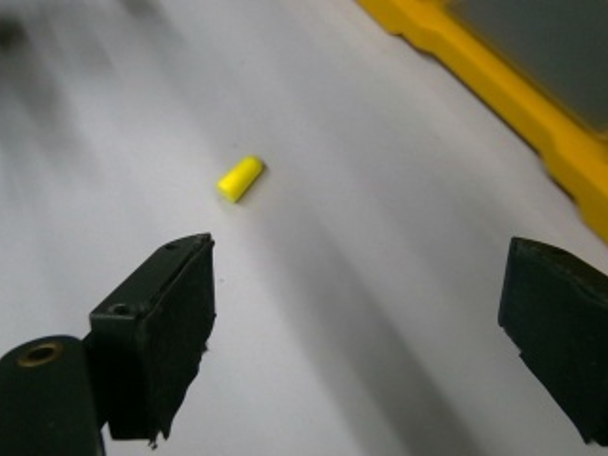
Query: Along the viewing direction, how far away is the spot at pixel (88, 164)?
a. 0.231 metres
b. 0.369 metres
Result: a
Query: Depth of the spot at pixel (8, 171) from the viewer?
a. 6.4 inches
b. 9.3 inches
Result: b
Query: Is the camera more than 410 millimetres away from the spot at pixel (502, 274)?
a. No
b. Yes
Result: a
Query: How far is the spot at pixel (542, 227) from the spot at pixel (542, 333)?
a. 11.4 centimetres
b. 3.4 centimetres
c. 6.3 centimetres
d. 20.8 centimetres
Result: a
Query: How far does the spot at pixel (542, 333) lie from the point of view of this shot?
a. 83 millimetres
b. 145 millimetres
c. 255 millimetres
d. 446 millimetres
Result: a
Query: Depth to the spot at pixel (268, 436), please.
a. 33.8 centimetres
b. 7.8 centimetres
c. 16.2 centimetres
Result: c
